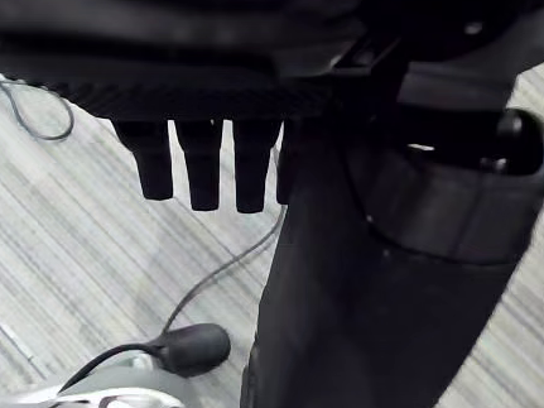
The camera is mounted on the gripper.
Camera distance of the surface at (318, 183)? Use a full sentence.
Along the camera's viewing axis, the surface at (318, 183) is 7.1 cm out.
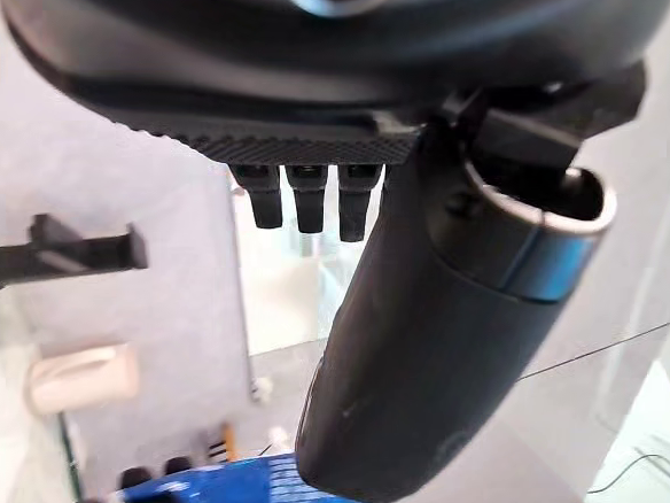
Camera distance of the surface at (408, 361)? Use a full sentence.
Along the camera's viewing axis, the surface at (408, 361) is 6.6 cm out.
